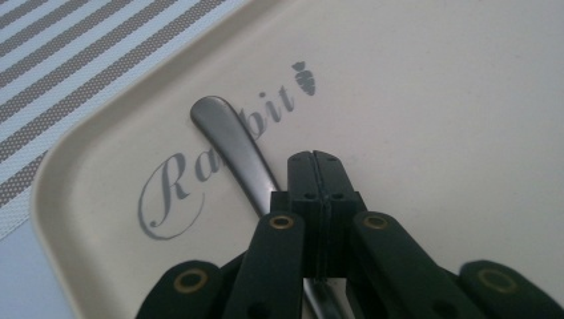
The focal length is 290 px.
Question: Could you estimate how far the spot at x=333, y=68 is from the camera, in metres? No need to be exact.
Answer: 0.14 metres.

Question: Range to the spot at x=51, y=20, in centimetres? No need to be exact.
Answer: 17 centimetres from the camera.

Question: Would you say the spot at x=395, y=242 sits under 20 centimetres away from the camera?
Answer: yes

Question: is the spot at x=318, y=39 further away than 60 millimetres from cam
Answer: yes

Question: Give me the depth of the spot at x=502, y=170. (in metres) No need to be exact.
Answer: 0.11 metres.

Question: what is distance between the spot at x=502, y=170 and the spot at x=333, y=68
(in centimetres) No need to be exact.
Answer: Best guess: 8 centimetres.

